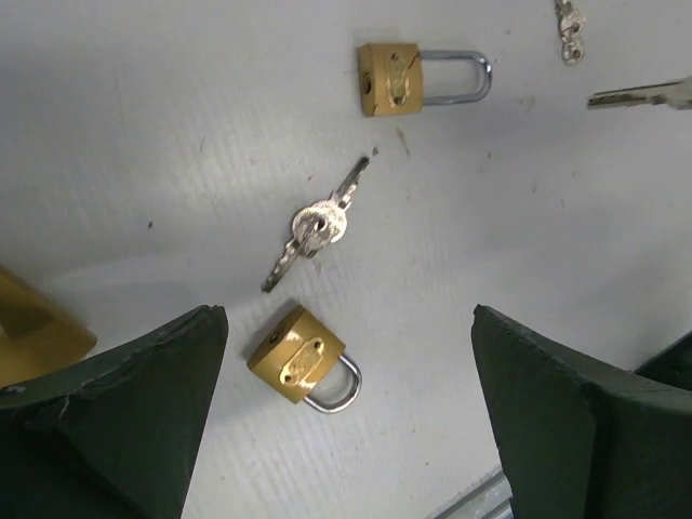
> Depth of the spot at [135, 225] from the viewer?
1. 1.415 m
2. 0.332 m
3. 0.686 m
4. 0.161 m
4. 0.161 m
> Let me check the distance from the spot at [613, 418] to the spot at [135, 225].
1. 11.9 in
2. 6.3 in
2. 6.3 in
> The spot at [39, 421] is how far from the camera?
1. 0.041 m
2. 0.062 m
2. 0.062 m
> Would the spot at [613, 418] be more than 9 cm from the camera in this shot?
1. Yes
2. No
2. No
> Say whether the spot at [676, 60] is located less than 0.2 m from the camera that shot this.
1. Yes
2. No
2. No
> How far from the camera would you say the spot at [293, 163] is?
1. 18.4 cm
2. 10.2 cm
1. 18.4 cm
